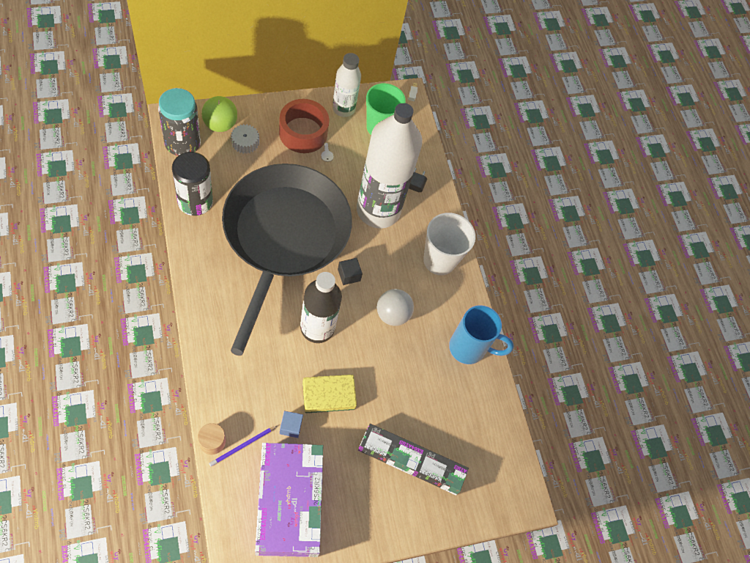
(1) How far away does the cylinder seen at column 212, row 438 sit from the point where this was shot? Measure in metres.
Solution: approximately 1.33m
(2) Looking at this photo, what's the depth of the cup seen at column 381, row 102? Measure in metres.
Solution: approximately 1.66m
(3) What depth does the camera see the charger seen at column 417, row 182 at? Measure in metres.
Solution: approximately 1.61m
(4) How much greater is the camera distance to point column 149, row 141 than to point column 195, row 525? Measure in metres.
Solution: approximately 0.43m
